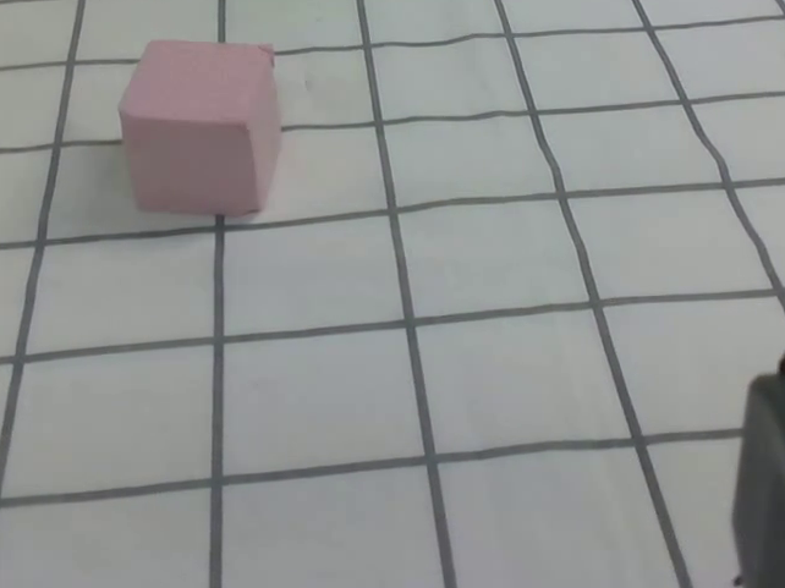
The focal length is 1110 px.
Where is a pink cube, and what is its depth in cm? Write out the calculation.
Location: (199, 126)
Endpoints: (196, 213), (203, 42)
Span in pixels = √((203 − 196)² + (213 − 42)²) = 171 px
Physical span ≈ 4.7 cm
Depth = focal length × physical span ÷ span in pixels = 1110 × 4.7 ÷ 171 = 30.5 cm
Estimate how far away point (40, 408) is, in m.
0.26
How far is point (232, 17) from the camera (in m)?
0.37
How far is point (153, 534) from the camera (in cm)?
23.5
